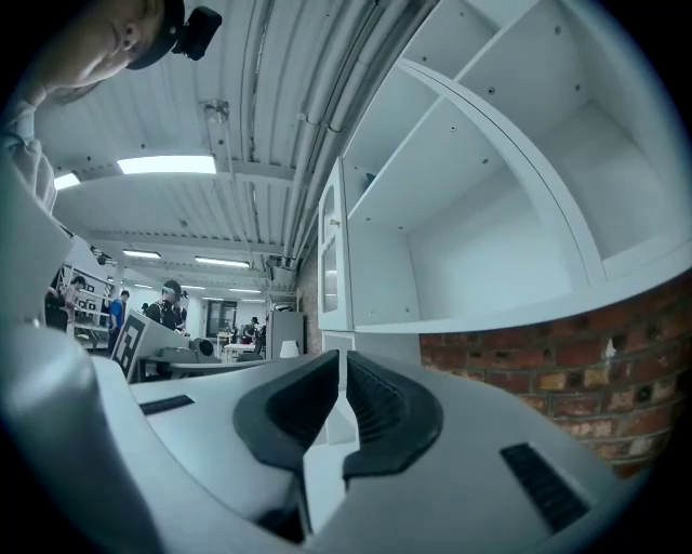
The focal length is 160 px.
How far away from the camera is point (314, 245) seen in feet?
8.613

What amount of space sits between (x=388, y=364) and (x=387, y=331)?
0.208 meters

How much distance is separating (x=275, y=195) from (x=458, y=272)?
2312 mm

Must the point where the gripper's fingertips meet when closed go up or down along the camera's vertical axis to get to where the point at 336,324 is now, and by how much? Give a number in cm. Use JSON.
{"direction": "down", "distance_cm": 8.7}

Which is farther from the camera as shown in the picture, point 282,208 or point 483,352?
point 282,208

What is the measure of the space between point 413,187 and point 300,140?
62.68 inches

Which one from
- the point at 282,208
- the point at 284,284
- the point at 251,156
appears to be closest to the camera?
the point at 251,156

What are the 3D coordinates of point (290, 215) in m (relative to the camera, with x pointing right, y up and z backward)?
(-0.645, 0.701, -1.845)

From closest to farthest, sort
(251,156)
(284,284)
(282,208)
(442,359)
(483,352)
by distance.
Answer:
(483,352)
(442,359)
(251,156)
(282,208)
(284,284)

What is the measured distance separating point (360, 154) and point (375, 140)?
0.082 meters

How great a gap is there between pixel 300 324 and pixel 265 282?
1971mm

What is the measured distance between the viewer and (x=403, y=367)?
0.082 meters

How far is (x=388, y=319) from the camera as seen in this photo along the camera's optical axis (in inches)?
17.30

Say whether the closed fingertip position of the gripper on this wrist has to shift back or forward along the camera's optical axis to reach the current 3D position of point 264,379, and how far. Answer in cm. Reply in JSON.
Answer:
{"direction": "back", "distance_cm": 4.1}

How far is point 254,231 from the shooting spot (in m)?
2.728

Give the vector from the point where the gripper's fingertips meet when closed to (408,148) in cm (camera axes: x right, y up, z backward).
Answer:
(12.8, 29.2, -14.8)

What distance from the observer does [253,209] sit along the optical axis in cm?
221.7

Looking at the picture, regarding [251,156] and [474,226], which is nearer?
[474,226]

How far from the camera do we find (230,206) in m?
2.076

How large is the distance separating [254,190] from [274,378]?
2.451 meters

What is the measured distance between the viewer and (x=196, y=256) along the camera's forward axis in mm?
2890

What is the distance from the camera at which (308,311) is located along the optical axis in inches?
98.78

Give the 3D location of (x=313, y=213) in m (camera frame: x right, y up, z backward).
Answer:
(-0.371, 0.722, -1.861)

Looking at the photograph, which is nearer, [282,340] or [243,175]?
[243,175]

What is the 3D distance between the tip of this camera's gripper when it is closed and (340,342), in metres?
0.573

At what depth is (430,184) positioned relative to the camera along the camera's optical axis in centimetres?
33.8

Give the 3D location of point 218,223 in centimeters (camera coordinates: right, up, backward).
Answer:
(-220.7, 89.9, -240.7)
